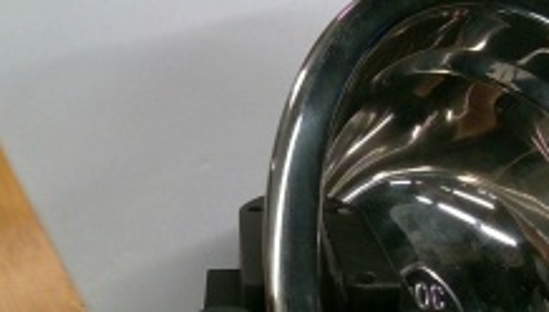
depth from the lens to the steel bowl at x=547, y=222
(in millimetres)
176 mm
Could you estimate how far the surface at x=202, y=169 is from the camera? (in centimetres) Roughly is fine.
16 cm
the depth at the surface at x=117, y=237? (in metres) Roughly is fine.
0.14 m
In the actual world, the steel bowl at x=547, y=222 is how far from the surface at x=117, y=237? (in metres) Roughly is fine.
0.13 m
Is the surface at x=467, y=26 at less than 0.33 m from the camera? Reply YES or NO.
YES
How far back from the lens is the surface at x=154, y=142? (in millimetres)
153 mm
